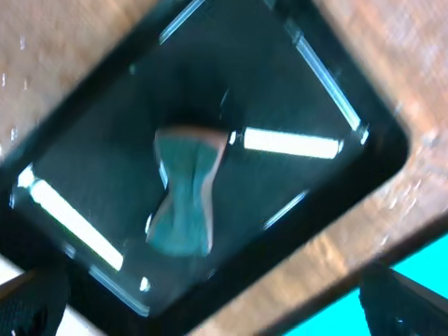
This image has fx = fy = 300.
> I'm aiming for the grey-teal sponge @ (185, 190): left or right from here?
My answer: left.
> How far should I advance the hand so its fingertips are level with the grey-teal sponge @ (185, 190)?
Looks like 11 cm.
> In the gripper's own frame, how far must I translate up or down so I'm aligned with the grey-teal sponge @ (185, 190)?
It's 4 cm down in the gripper's frame.
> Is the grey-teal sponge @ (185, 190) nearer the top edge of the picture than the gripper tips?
Yes.
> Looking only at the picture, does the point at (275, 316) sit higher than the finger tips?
No.
